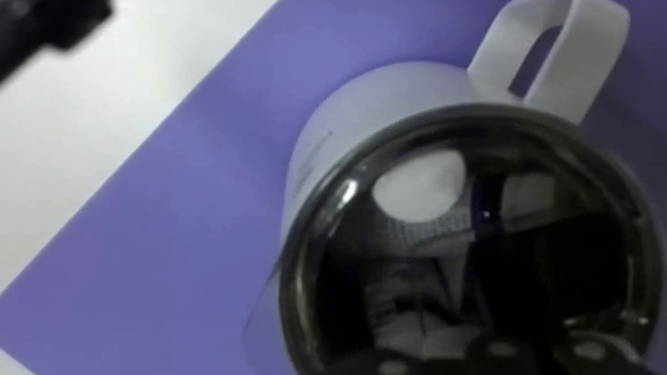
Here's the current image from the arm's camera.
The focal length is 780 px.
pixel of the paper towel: Not visible
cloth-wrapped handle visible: No
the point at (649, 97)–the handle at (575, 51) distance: 0.095 m
